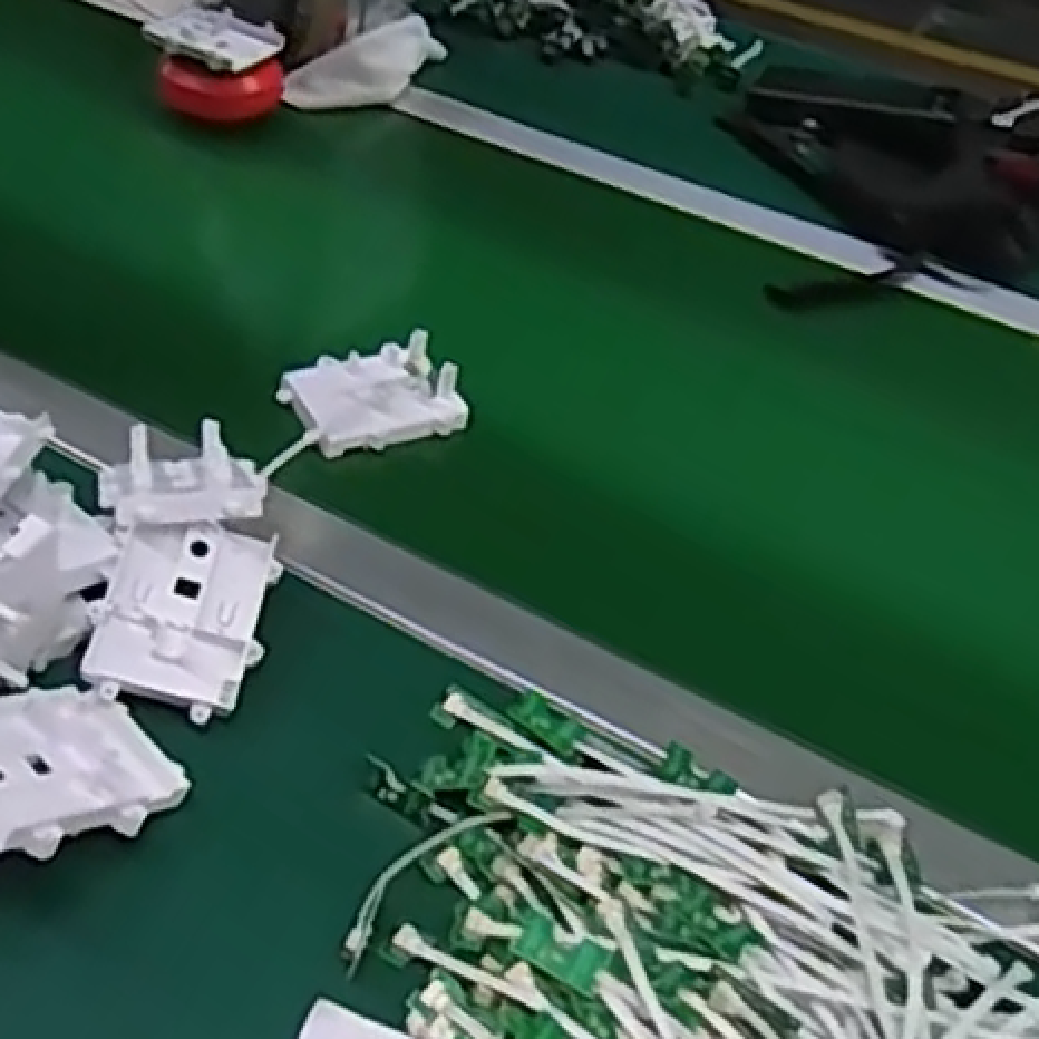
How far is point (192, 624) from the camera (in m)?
0.532
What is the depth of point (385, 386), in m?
0.673
